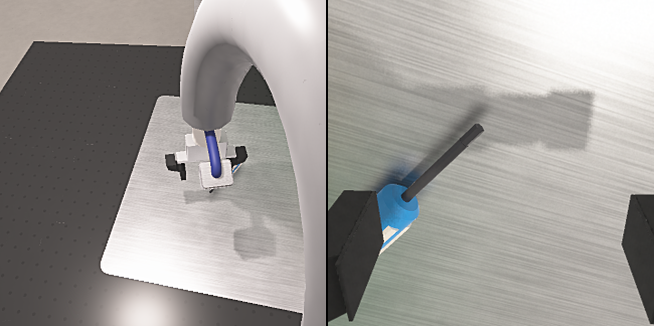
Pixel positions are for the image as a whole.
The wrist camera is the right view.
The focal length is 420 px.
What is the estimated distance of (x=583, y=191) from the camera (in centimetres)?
20.2

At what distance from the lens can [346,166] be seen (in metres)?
0.201

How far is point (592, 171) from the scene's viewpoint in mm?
196

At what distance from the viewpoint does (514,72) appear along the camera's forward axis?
6.86 inches

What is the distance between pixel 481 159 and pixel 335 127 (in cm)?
6.6

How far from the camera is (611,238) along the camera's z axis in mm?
216

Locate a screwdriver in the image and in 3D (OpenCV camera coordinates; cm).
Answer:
(404,199), at (-3.9, 1.7, 19.3)

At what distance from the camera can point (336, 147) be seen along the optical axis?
7.73 inches

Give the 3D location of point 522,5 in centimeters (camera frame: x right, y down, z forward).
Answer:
(1.2, -6.0, 16.1)

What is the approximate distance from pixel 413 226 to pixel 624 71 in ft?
0.415

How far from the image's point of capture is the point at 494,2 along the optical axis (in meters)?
0.160

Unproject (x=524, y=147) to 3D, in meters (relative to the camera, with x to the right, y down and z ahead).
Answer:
(0.015, -0.007, 0.192)

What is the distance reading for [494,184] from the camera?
0.665 ft

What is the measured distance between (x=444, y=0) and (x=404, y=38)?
0.022 meters
